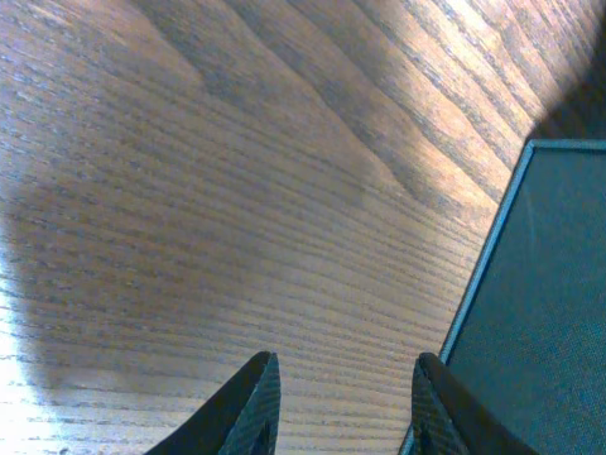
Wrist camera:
Of the spot at pixel (x=235, y=290) and the spot at pixel (x=11, y=286), the one in front from the camera's view is the spot at pixel (x=11, y=286).
From the viewpoint of this photo, the spot at pixel (x=490, y=269) is 16.6 centimeters away.
The distance from the camera to the spot at pixel (x=111, y=253) is 10.3 centimeters.
Depth-wise, of the spot at pixel (x=486, y=199) and the spot at pixel (x=171, y=345), the nearer is the spot at pixel (x=171, y=345).
The distance between the lens and the spot at pixel (x=9, y=43) is 8.6 centimeters.
